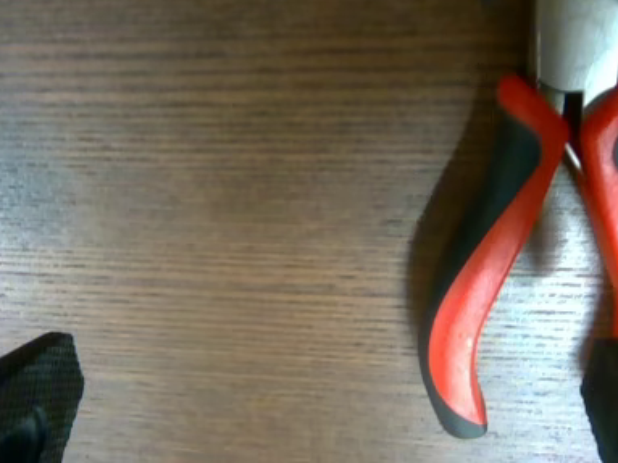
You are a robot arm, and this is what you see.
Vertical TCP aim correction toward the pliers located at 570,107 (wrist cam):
up
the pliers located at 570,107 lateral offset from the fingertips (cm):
3.8 right
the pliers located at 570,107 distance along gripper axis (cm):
0.8
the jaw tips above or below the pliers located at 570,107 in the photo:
below
